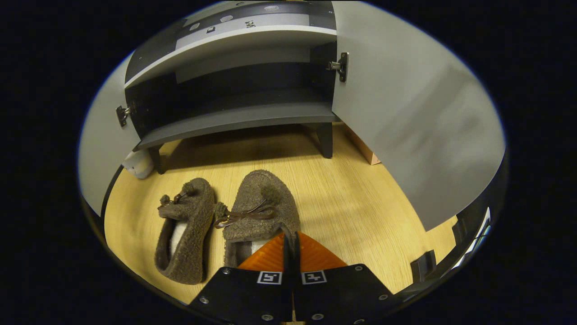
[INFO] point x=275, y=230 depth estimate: 13.2 cm
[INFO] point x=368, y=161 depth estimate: 35.0 cm
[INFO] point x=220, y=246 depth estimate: 20.0 cm
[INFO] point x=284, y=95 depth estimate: 36.5 cm
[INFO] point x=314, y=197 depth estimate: 28.1 cm
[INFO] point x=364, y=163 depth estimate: 34.6 cm
